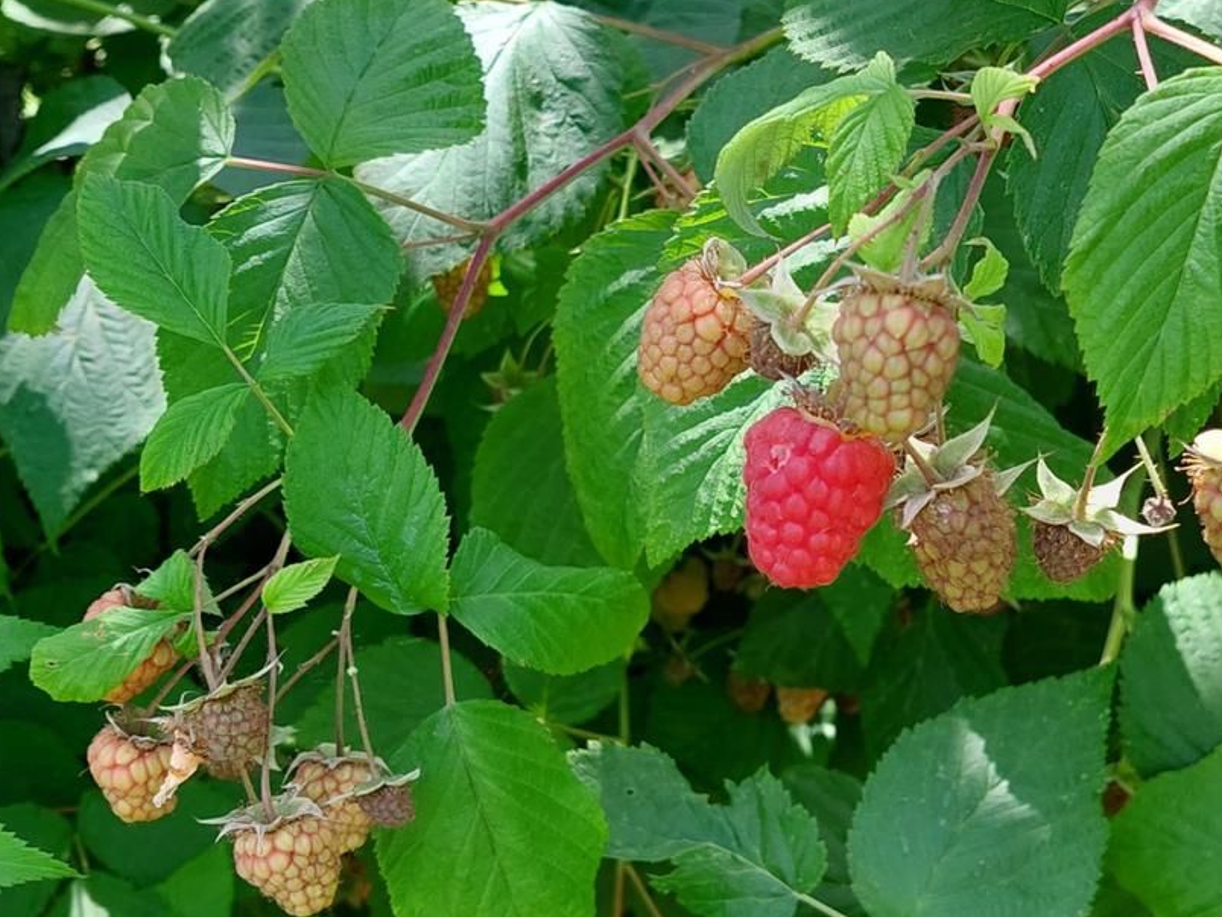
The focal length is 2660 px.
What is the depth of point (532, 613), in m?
0.372
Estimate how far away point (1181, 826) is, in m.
0.422
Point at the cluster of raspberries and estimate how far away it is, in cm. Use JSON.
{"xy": [912, 453], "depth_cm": 32.1}
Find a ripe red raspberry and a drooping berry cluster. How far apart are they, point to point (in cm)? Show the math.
Ripe red raspberry: pixel (810, 498), depth ≈ 30.7 cm
Drooping berry cluster: pixel (316, 828), depth ≈ 34.8 cm
Offset in the image plane ≈ 7.8 cm
Depth offset = 34.8 − 30.7 = 4.1 cm
Distance = √(offset in the image plane² + depth offset²) = √(7.8² + 4.1²) = 8.8 cm
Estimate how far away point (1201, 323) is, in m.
0.297
